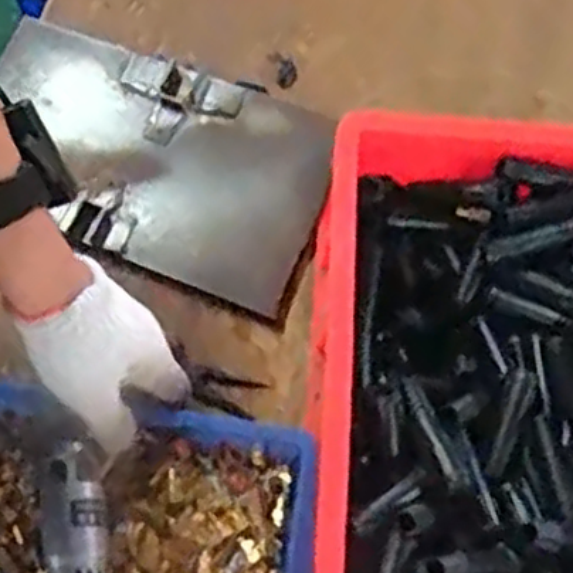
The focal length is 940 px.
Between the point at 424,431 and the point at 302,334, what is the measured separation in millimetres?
157

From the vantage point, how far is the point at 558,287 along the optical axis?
664 millimetres

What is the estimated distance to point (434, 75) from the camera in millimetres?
828

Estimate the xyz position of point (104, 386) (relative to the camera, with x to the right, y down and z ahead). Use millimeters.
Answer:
(-112, 61, 568)

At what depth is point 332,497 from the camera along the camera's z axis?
0.571 meters

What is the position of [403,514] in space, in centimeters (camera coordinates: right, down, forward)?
(7.0, 13.6, 56.9)

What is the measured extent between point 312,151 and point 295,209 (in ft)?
0.185

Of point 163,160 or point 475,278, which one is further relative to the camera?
point 163,160

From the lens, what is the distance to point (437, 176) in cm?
68.0

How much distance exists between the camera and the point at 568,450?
2.064ft

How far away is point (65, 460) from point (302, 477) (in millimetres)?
157

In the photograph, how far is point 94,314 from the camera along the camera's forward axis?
562 mm

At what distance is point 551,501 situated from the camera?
24.41 inches

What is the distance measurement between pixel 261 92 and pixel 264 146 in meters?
0.054

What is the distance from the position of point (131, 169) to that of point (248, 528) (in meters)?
0.312

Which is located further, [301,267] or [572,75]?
[572,75]

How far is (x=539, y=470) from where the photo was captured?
63.1 centimetres

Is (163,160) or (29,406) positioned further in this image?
(163,160)

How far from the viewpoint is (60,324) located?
55.2cm

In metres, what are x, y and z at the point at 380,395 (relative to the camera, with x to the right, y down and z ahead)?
(0.061, 0.070, 0.616)

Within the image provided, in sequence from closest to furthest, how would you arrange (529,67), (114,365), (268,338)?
(114,365)
(268,338)
(529,67)

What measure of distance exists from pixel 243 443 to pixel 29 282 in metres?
0.191

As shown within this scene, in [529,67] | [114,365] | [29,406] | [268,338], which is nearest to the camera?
[114,365]
